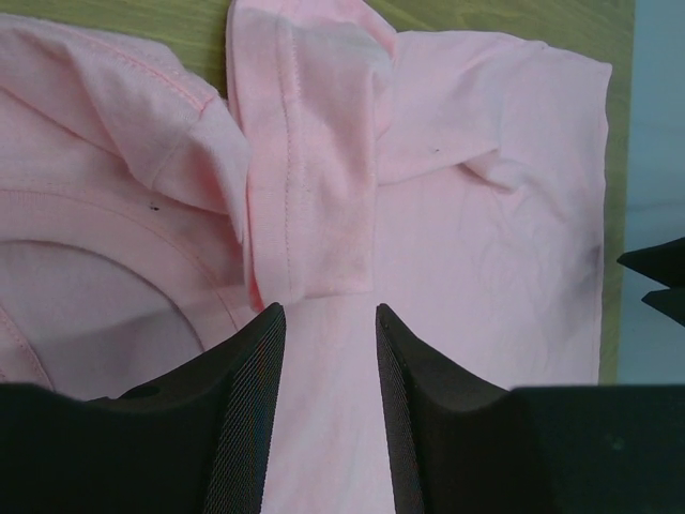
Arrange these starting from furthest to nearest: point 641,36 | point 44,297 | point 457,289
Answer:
1. point 641,36
2. point 457,289
3. point 44,297

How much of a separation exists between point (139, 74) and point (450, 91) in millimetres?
211

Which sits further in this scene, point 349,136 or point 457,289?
point 457,289

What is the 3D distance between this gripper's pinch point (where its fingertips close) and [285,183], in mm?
50

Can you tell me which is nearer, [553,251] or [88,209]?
[88,209]

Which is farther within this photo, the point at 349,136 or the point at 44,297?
the point at 349,136

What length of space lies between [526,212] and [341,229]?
250 mm

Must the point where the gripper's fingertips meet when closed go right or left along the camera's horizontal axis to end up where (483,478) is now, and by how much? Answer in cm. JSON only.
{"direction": "right", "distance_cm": 2.0}

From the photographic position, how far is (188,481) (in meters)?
0.06

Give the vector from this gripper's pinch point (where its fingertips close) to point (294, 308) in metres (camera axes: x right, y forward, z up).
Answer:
(-0.018, 0.050, -0.006)

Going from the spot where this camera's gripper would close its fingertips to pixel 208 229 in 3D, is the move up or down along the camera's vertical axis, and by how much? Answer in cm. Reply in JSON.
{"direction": "up", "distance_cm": 2.9}

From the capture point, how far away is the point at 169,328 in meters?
0.16

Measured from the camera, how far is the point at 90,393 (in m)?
0.14

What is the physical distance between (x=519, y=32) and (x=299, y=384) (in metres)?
0.33

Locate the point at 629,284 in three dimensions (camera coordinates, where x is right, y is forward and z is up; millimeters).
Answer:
(429, 626, -32)

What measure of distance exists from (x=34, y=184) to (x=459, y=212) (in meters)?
0.24

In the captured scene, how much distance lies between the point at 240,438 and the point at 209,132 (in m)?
0.08

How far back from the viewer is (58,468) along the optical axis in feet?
0.12

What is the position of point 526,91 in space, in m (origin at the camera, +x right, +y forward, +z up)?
(0.151, 0.348, 0.144)

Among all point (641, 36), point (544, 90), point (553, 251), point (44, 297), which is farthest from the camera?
point (641, 36)

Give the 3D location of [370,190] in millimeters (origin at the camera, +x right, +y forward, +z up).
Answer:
(10, 174, 30)

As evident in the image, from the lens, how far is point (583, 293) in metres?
0.49

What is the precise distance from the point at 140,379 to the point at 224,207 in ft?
0.23

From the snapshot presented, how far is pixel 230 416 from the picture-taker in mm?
79

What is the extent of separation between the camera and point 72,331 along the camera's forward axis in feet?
0.44

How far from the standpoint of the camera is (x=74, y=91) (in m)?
0.12

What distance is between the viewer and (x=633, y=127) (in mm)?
597
